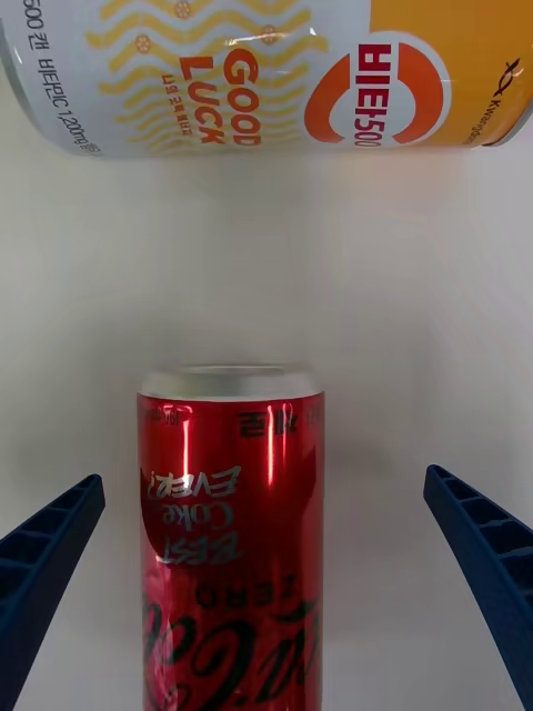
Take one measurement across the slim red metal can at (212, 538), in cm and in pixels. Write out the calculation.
Real span ≈ 4.8 cm
Opposite edges: (143, 538), (322, 538)
Span in the image = 322 − 143 = 179 px
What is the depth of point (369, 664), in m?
0.16
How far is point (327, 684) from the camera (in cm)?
15.7
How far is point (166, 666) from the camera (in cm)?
10.7
